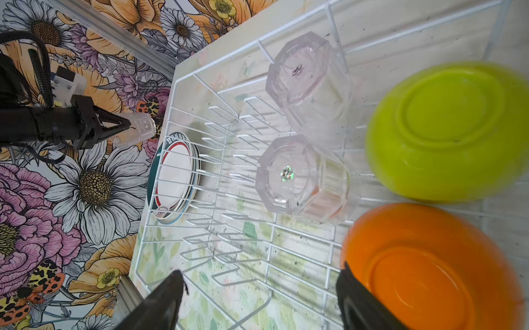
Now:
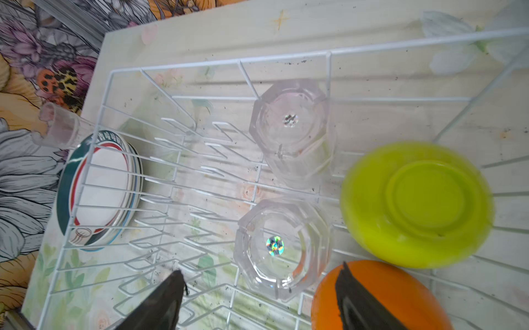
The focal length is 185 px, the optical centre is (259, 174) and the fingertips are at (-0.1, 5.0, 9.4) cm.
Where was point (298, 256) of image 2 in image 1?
[305, 178]
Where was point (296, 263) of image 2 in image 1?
[303, 184]
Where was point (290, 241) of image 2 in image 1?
[299, 168]
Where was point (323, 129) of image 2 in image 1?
[324, 68]
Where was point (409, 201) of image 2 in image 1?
[420, 118]
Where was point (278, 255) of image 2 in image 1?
[289, 181]
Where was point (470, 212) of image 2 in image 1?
[492, 110]
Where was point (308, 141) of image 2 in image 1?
[312, 81]
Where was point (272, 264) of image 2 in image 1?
[284, 192]
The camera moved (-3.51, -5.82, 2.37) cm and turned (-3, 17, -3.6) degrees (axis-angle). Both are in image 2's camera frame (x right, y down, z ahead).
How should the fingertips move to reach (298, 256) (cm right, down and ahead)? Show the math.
In image 1: (305, 178)
Lens distortion: small
Corrected for the turn = (305, 178) rotated by (3, -17, 3.6) degrees = (249, 169)
Parallax in y = 169 - 256 = -87 px
Pixels from centre = 169 - 174 = -5 px
Depth = (focal length · move down - pixels from centre · move ahead) / parallax = (185 · (-5.82) - (-5) · 2.37) / (-87) = (-1076.7 - (-11.85)) / (-87) = -1064.85 / (-87) = 12.2 cm
Right of the camera ≈ 2.6 cm
Down from the camera ≈ 5.1 cm
From the fingertips = (right, down, depth) - fingertips = (2.6, 5.1, 12.2) - (-0.1, 5.0, 9.4) = (2.7, 0.1, 2.8) cm
Between the fingers? no
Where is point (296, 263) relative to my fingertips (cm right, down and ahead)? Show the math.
In image 1: (303, 184)
Lens distortion: small
Corrected for the turn = (303, 184) rotated by (3, -17, 3.6) degrees = (247, 175)
Parallax in y = 175 - 263 = -88 px
Pixels from centre = 175 - 174 = 1 px
Depth = (focal length · move down - pixels from centre · move ahead) / parallax = (185 · (-5.82) - 1 · 2.37) / (-88) = (-1076.7 - 2.37) / (-88) = -1079.07 / (-88) = 12.3 cm
Right of the camera ≈ 2.5 cm
Down from the camera ≈ 5.5 cm
From the fingertips = (right, down, depth) - fingertips = (2.5, 5.5, 12.3) - (-0.1, 5.0, 9.4) = (2.6, 0.5, 2.9) cm
Between the fingers? no
